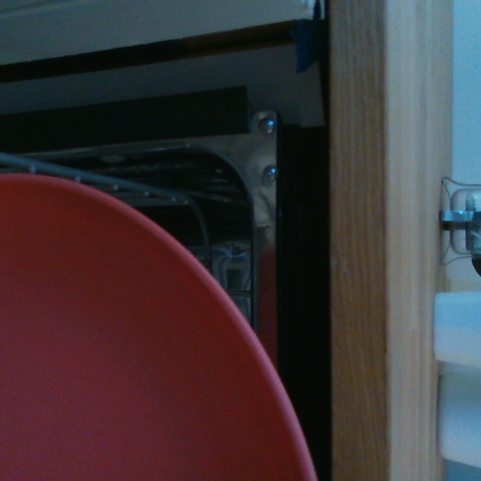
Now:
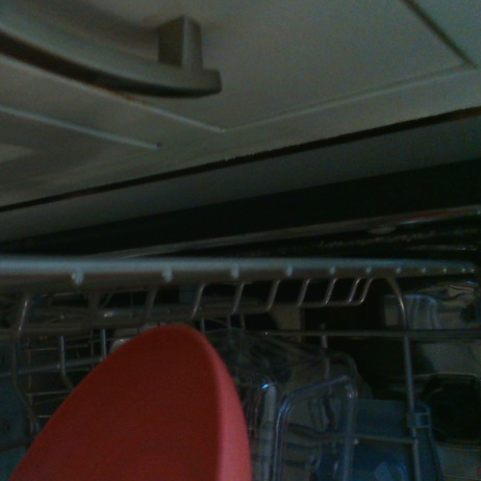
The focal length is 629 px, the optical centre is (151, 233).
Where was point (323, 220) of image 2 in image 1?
[59, 144]
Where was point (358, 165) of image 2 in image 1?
[94, 92]
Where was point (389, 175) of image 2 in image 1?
[119, 105]
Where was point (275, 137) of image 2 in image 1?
[0, 48]
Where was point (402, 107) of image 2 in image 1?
[109, 29]
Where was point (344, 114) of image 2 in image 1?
[54, 27]
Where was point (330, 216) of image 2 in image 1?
[66, 140]
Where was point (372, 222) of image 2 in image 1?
[101, 149]
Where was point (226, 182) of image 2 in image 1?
out of view
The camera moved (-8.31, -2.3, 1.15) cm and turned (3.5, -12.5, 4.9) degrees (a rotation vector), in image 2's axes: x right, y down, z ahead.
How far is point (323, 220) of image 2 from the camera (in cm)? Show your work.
Same point in image 1: (59, 144)
Lens distortion: small
Without the rotation = (59, 144) rotated by (-3.5, 12.5, -4.9) degrees = (191, 186)
Shift in x = 191 - 323 = -132 px
Pixels from centre = 191 - 151 = 40 px
Depth = (focal length * move right - pixels from centre * move ahead) / shift = (629 * (-8.31) - 40 * 1.15) / (-132) = (-5226.99 - 46) / (-132) = -5272.99 / (-132) = 39.9 cm
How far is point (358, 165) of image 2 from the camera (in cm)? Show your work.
Same point in image 1: (94, 92)
Lens distortion: small
Without the rotation = (94, 92) rotated by (-3.5, 12.5, -4.9) degrees = (221, 131)
Shift in x = 221 - 358 = -137 px
Pixels from centre = 221 - 151 = 70 px
Depth = (focal length * move right - pixels from centre * move ahead) / shift = (629 * (-8.31) - 70 * 1.15) / (-137) = (-5226.99 - 80.5) / (-137) = -5307.49 / (-137) = 38.7 cm
